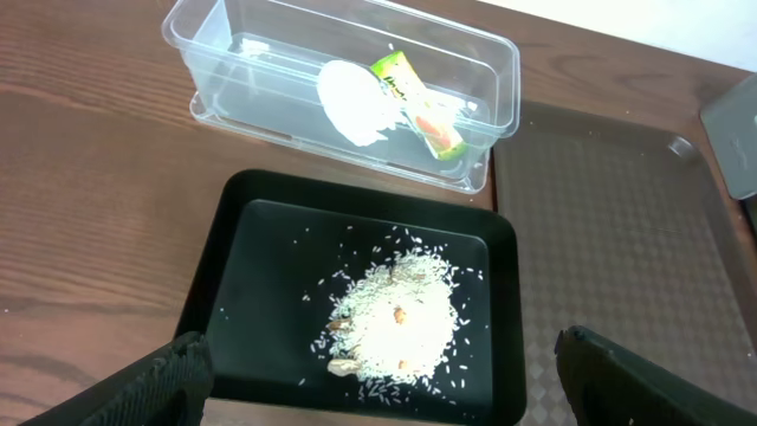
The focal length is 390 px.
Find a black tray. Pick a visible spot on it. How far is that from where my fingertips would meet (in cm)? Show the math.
Where the fingertips would meet: at (377, 349), depth ~ 9.5 cm
Black tray: at (258, 270), depth ~ 34.3 cm
Forward = object depth - fingertip depth = 34.3 - 9.5 = 24.8 cm
Right of the fingertips ~ -10.9 cm
Down from the fingertips ~ 1.7 cm
Total distance = sqrt(forward**2 + right**2 + down**2) = sqrt(24.8**2 + (-10.9)**2 + 1.7**2) = 27.1 cm
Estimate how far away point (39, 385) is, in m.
0.28
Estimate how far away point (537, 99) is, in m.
0.51
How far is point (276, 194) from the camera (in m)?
0.37
